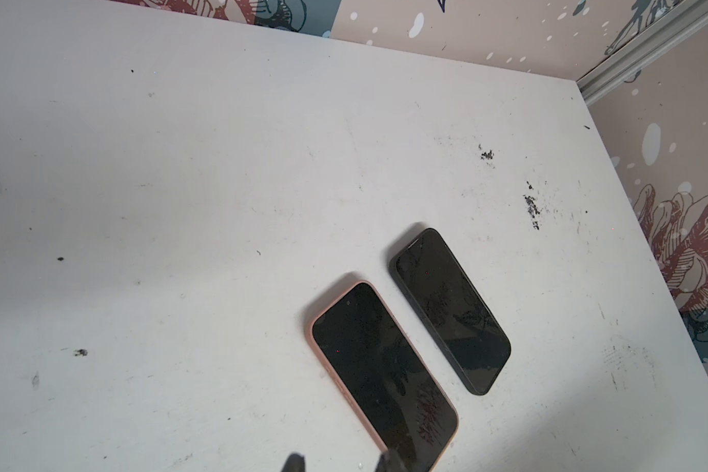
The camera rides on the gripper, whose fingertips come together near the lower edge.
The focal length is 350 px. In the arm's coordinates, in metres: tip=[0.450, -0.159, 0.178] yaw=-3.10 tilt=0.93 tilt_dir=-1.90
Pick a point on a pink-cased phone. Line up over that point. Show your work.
Pink-cased phone: at (310, 322)
Where the gripper would land: (230, 440)
Offset right in the image ≈ 0.049 m
Offset up in the image ≈ 0.077 m
Image right, in the arm's axes = (cos(yaw), sin(yaw)) = (cos(-3.10), sin(-3.10)) = (-0.999, -0.042)
Image up, in the arm's axes = (-sin(yaw), cos(yaw)) = (0.042, -0.999)
Move = offset right · image right + offset up · image up = 0.049 · (-0.999, -0.042) + 0.077 · (0.042, -0.999) = (-0.046, -0.079) m
Goal = tip + move = (0.450, -0.159) + (-0.046, -0.079) = (0.404, -0.238) m
Length of the move = √((-0.046)² + (-0.079)²) = 0.091 m
Lined up already (within 0.02 m)? 0.091 ≥ 0.02, so no
